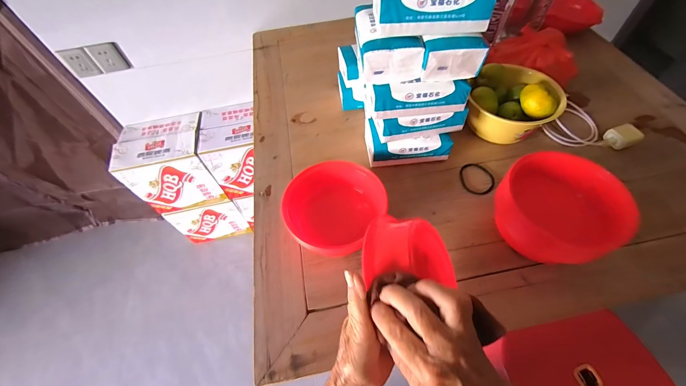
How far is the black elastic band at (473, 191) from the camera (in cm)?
56.8
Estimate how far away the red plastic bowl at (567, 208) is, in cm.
46.3
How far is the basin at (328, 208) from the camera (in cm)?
49.7
